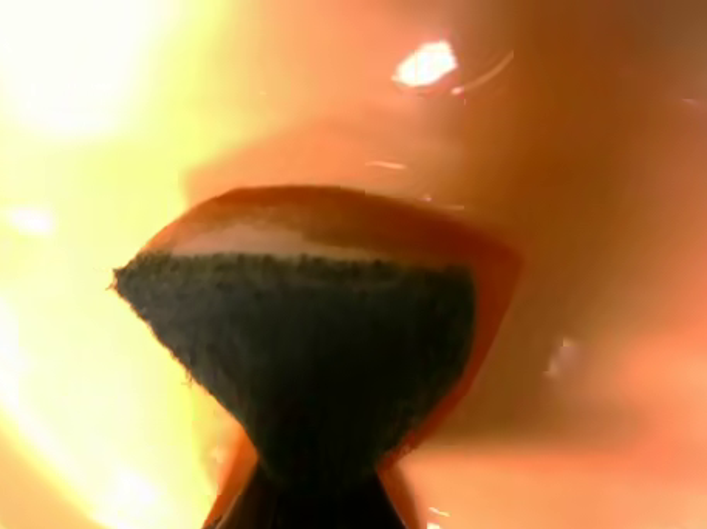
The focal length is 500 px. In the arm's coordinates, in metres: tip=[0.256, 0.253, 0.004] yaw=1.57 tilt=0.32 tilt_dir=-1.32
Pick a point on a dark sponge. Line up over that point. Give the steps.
Dark sponge: pixel (321, 341)
Going straight down, the gripper lands at: (331, 409)
Gap right in the picture ≈ 0.002 m
Gap up in the picture ≈ 0.029 m
Picture right, in the arm's axes = (cos(yaw), sin(yaw)) = (cos(1.57), sin(1.57)) = (0.001, 1.000)
Picture up, in the arm's axes = (-sin(yaw), cos(yaw)) = (-1.000, 0.001)
Move = gap right × picture right + gap up × picture up = 0.002 × (0.001, 1.000) + 0.029 × (-1.000, 0.001) = (-0.029, 0.002) m
New position = tip + move = (0.256, 0.253) + (-0.029, 0.002) = (0.227, 0.255) m
Length of the move = √((-0.029)² + 0.002²) = 0.029 m
Lined up already (within 0.02 m)? 0.029 ≥ 0.02, so no
